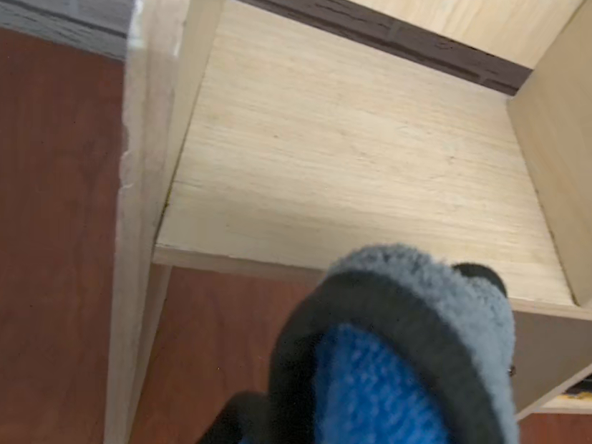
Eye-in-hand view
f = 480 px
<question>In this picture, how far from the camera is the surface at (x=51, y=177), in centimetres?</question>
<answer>47.8 centimetres.</answer>
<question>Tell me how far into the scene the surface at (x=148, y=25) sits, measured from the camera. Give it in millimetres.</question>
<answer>127 millimetres.</answer>
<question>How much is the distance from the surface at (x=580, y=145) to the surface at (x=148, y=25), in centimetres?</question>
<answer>20.5 centimetres.</answer>
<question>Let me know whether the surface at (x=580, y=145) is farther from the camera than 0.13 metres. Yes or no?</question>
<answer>Yes.</answer>
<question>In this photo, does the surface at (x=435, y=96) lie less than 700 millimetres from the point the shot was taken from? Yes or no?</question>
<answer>Yes.</answer>
